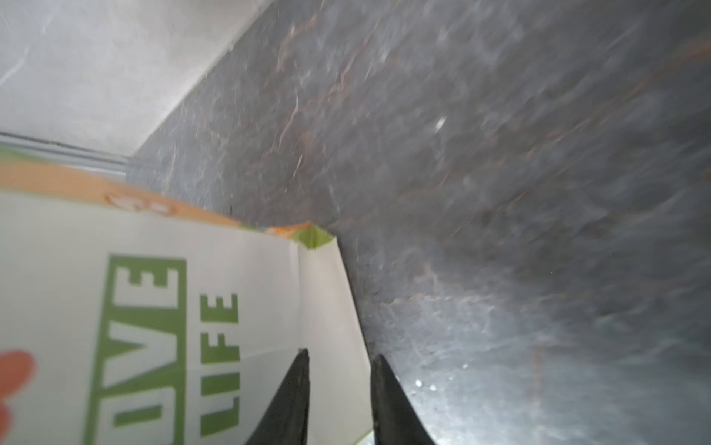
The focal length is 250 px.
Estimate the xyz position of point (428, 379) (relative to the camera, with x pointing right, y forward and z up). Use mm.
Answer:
(48, 134, -79)

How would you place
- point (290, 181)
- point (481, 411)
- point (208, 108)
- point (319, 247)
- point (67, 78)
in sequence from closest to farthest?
point (481, 411)
point (319, 247)
point (290, 181)
point (208, 108)
point (67, 78)

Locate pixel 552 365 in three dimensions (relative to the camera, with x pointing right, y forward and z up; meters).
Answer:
(0.088, 0.102, -0.055)

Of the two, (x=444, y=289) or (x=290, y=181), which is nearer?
(x=444, y=289)

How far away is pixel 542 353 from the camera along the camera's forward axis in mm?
105

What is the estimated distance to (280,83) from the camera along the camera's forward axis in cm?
22.3

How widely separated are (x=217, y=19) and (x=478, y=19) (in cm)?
29.1

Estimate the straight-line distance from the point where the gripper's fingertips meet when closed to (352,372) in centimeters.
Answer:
6.7

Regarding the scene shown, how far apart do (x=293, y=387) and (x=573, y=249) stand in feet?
0.380

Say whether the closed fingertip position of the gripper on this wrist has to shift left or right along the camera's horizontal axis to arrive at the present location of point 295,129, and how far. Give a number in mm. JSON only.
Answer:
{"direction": "left", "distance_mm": 36}

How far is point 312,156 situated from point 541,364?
0.570 feet

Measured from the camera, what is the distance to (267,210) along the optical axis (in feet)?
0.755

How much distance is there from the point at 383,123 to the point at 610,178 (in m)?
0.106

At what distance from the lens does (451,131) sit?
5.11 inches

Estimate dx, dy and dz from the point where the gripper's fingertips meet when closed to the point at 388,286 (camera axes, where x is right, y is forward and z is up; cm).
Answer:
(3.0, 5.6, 1.4)

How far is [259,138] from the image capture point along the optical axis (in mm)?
241

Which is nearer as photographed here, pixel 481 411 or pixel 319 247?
pixel 481 411

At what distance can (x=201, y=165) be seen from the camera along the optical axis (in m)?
0.323

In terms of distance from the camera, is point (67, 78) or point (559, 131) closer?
point (559, 131)

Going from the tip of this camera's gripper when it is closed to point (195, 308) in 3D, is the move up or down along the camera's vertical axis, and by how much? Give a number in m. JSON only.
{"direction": "up", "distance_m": 0.020}

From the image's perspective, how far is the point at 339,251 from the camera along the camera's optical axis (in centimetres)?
17.3

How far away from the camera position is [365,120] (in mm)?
164

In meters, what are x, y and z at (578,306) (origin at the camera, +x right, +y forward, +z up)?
(0.094, 0.098, -0.031)

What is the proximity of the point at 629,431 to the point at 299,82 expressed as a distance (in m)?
0.252

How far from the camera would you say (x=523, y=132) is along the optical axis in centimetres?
11.1

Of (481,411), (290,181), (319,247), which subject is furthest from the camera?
(290,181)

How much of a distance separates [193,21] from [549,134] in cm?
36.6
